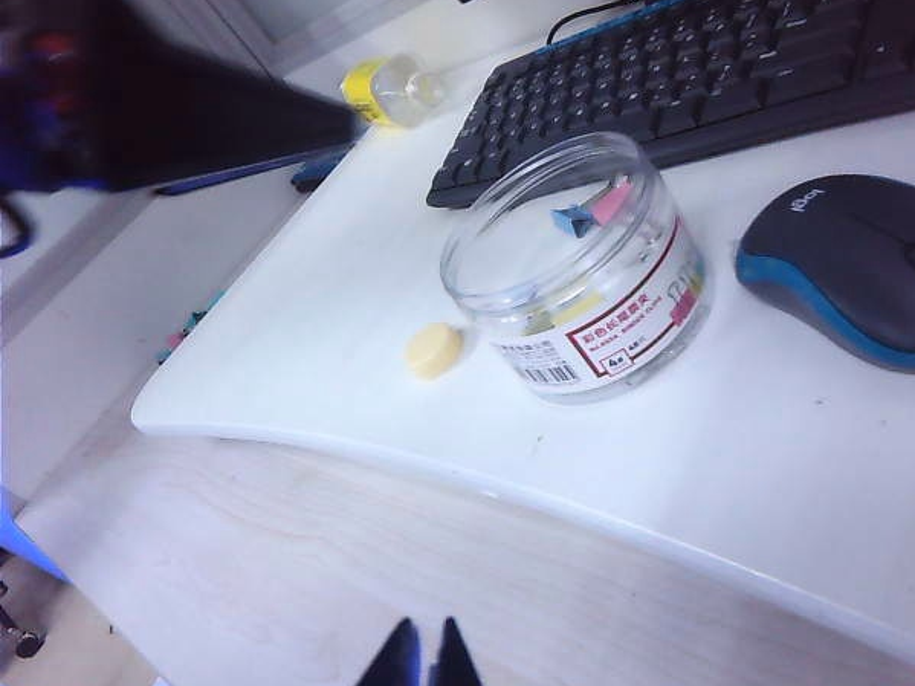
* **the keyboard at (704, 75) horizontal offset from tool tip (cm; count right as positive):** 11
* **TCP to the keyboard along tool axis (cm):** 33
